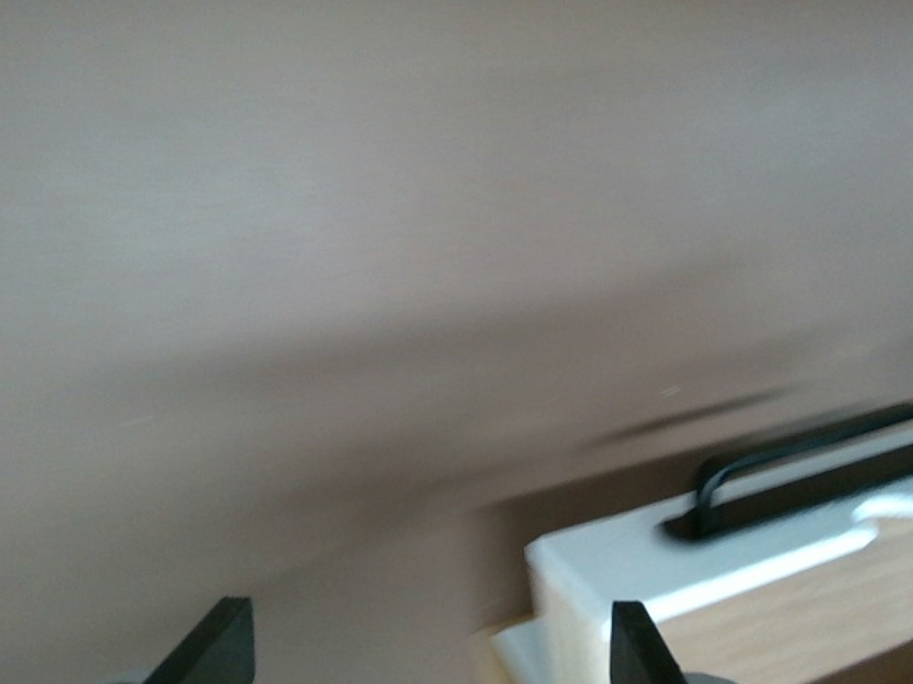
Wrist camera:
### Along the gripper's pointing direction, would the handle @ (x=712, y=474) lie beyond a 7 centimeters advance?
yes

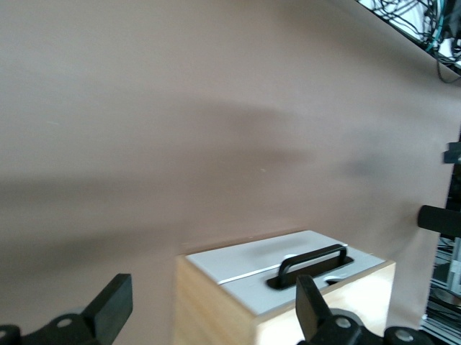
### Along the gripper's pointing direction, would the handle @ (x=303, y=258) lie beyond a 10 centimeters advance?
yes

